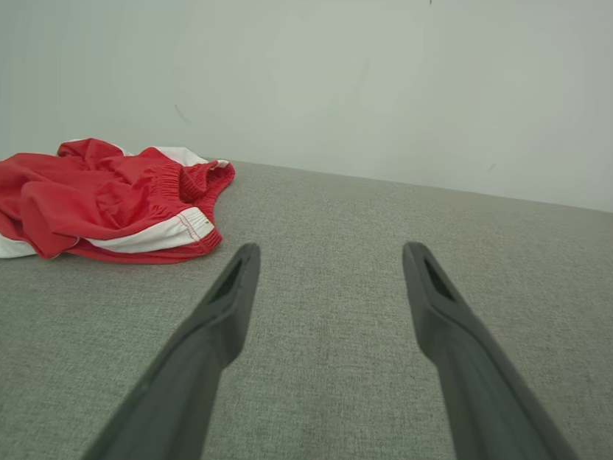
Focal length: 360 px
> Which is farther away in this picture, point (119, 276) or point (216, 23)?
Point (216, 23) is the more distant one.
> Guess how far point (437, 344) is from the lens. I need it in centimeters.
I'd say 7.8 centimetres.
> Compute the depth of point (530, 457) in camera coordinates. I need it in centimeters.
5.1 centimetres.
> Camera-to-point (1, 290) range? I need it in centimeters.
24.7 centimetres.
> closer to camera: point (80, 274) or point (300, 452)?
It looks like point (300, 452) is nearer.
